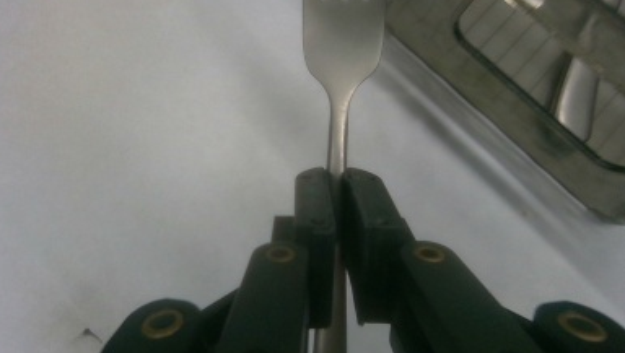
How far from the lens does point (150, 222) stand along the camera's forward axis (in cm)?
15.8

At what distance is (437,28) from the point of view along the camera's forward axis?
0.143 metres

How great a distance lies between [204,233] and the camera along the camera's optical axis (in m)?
0.159

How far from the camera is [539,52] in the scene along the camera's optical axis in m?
0.173

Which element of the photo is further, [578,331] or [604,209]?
[604,209]

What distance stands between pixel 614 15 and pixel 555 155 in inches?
2.90

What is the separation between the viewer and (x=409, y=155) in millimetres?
166

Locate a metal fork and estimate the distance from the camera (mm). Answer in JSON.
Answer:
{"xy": [342, 33], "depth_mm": 85}

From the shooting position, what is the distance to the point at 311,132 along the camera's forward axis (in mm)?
165

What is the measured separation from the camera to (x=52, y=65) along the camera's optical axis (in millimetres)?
163

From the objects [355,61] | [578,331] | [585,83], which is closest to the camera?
[578,331]

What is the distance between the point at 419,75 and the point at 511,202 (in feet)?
0.240

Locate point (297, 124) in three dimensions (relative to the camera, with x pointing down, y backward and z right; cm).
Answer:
(-2.4, -16.5, -0.7)

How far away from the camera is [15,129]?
159 mm

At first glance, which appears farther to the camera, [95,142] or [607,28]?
[95,142]

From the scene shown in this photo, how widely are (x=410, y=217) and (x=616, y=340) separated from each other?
11.1cm

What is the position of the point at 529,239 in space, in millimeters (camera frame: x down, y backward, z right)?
(29, -164, 100)

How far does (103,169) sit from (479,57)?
0.168 m
